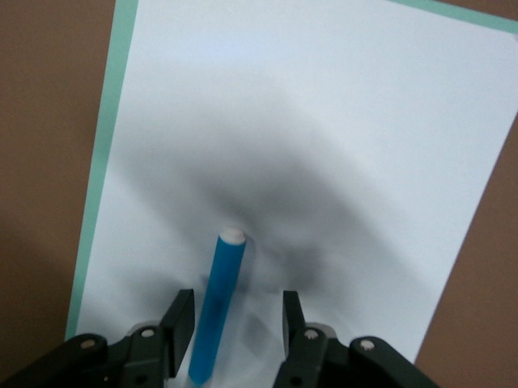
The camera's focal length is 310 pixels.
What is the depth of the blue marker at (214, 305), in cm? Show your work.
Actual span ≈ 1.4 cm
Edge pixels: (203, 303), (227, 309)
Apparent span = √((227 − 203)² + (309 − 303)²) = 25 px
Depth = focal length × actual span / apparent span = 310 × 1.4 / 25 = 17.4 cm
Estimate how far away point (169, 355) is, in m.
0.121
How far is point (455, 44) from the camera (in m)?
0.161
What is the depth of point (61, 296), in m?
0.201
